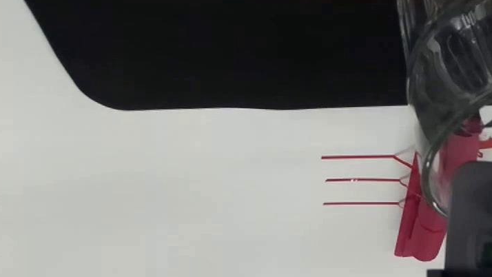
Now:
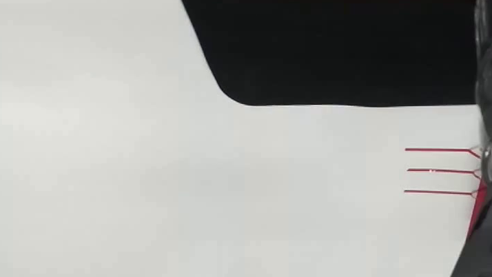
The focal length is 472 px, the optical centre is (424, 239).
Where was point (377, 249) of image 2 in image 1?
[297, 268]
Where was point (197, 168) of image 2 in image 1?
[61, 188]
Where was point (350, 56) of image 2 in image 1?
[247, 49]
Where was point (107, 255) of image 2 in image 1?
out of view
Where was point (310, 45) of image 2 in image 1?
[195, 35]
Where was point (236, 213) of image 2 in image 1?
[120, 240]
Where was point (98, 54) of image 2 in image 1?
out of view
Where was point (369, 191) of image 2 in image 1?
[283, 206]
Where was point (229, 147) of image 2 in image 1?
[102, 161]
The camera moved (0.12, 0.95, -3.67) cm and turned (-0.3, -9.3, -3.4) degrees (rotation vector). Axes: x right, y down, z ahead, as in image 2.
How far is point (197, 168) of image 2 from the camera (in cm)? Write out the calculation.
Match in image 1: (61, 188)
Lens distortion: small
Without the rotation = (61, 188) rotated by (0.3, 9.3, 3.4) degrees = (173, 174)
Shift in x = 173 - 197 = -24 px
Pixels from centre = 173 - 424 = -251 px
Depth = (focal length * move right - pixels from centre * move ahead) / shift = (472 * 0.12 - (-251) * (-3.67)) / (-24) = (56.64 - 921.17) / (-24) = -864.53 / (-24) = 36.0 cm
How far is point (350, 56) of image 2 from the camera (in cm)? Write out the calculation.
Match in image 1: (247, 49)
Lens distortion: small
Without the rotation = (247, 49) rotated by (0.3, 9.3, 3.4) degrees = (341, 47)
Shift in x = 341 - 350 = -9 px, too small to triangulate
Depth: about 28.6 cm
